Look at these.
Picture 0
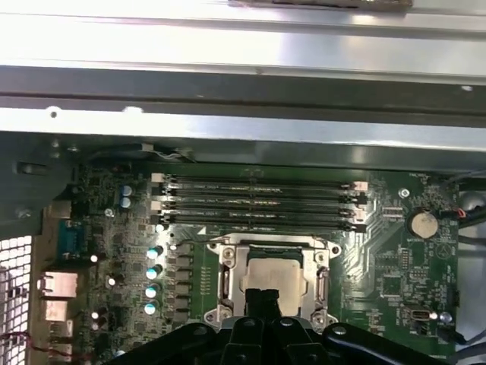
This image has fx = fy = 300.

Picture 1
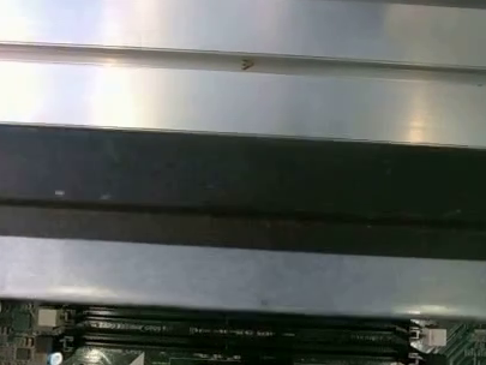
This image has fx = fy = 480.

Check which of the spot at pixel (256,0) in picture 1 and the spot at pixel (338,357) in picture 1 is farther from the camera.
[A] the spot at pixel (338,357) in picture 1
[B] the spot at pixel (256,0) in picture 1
B
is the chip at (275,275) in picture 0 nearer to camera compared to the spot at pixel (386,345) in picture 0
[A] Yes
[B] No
B
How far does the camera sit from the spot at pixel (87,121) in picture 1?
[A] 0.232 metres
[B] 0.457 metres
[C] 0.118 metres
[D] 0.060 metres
A
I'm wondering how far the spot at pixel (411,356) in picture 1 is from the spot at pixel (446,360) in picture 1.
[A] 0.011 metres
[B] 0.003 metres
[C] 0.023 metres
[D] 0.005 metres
C
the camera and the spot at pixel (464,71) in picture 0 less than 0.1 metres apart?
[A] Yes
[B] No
B
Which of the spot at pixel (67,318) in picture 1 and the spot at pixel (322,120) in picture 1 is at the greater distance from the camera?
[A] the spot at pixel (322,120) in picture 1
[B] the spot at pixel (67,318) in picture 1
A
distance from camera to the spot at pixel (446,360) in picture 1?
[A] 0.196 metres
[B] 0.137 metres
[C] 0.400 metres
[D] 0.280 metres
A
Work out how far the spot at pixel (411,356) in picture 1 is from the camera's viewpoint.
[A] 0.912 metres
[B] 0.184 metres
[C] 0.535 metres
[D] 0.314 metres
B
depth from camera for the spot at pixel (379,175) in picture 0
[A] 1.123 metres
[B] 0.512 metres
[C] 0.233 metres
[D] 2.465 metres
C
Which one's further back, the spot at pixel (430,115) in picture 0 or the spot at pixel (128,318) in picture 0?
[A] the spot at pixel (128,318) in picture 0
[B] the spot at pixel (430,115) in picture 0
A
